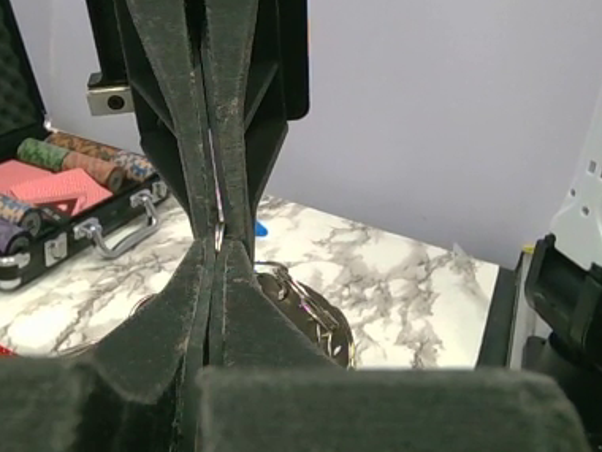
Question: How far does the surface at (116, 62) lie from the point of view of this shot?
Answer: about 8.1 in

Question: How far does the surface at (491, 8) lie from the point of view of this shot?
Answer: about 27.5 in

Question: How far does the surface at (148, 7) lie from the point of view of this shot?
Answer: about 6.2 in

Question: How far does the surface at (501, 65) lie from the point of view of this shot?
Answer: about 28.3 in

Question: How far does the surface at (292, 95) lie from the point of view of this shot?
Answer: about 8.4 in

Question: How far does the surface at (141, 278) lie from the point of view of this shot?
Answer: about 23.6 in

